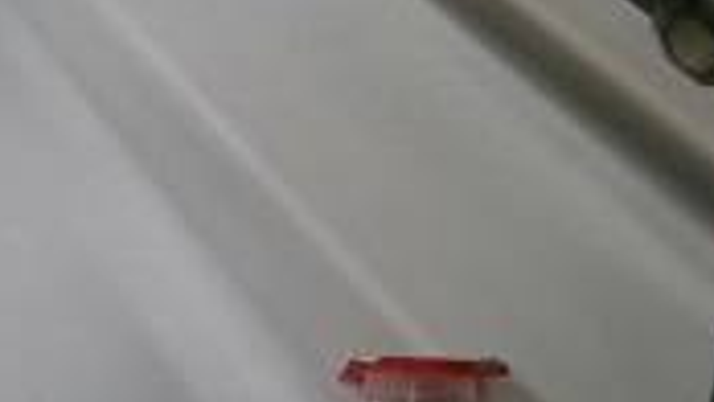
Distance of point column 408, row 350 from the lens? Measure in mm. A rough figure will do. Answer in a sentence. The image puts point column 408, row 350 at a depth of 151 millimeters.
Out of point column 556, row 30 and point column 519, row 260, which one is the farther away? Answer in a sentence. In this photo, of point column 556, row 30 and point column 519, row 260, the more distant one is point column 556, row 30.
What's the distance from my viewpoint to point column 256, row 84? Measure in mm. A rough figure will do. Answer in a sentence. Measured from the camera, point column 256, row 84 is 182 millimeters away.
